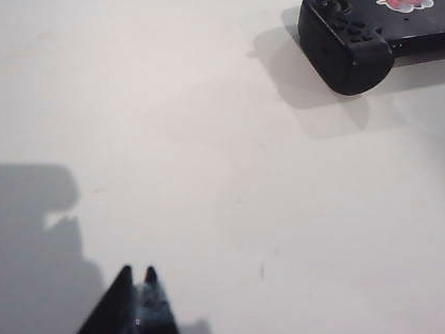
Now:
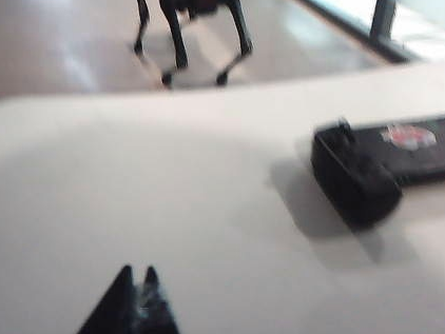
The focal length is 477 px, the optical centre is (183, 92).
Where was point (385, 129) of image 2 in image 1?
out of view
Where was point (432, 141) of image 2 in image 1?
[430, 7]
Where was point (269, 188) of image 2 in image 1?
[252, 58]
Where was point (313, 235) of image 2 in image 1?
[296, 102]
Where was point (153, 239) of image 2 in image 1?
[128, 109]
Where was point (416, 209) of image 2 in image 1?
[407, 75]
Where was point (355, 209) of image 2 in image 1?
[343, 75]
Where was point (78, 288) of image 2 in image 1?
[48, 157]
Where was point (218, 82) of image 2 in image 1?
out of view
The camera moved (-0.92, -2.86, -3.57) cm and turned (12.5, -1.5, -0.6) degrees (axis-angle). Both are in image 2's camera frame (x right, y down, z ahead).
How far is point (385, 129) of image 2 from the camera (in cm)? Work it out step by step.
In image 1: out of view, so can't triangulate
Depth by eye ≈ 48.8 cm
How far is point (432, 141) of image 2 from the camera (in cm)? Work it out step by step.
In image 1: (430, 7)
Lens distortion: small
Corrected for the turn = (430, 7) rotated by (-12.5, 1.5, 0.6) degrees = (443, 114)
Parallax in y = 114 - 141 = -27 px
Pixels from centre = 114 - 92 = 22 px
Depth = (focal length × move down - pixels from centre × move ahead) / parallax = (477 × (-2.86) - 22 × (-3.57)) / (-27) = (-1364.22 - (-78.54)) / (-27) = -1285.68 / (-27) = 47.6 cm
